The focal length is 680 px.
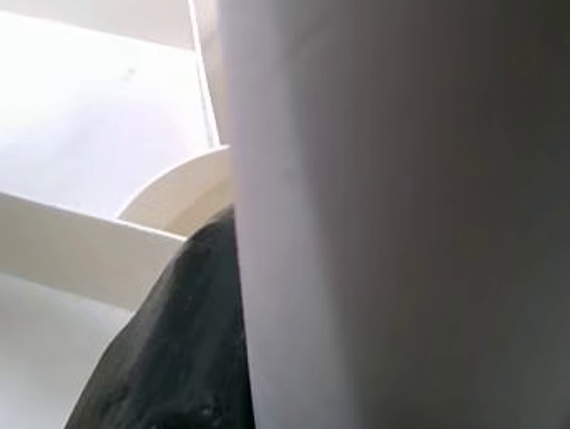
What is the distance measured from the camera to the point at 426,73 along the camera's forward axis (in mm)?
50

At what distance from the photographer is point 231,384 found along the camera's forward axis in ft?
0.204

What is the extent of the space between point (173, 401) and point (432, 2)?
0.039 metres

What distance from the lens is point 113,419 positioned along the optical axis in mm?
62

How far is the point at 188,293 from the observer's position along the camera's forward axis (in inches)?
2.74

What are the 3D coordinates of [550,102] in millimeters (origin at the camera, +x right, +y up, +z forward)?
(20, 8, 48)

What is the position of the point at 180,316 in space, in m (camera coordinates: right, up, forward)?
(-0.010, -0.010, 0.068)

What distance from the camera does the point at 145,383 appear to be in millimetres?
63

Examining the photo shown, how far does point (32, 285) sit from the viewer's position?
6.84 inches

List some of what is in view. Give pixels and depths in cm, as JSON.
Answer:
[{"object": "leg", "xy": [519, 83], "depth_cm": 4.8}]

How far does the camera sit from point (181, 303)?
6.9 cm

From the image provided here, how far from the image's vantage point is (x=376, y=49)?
51 mm
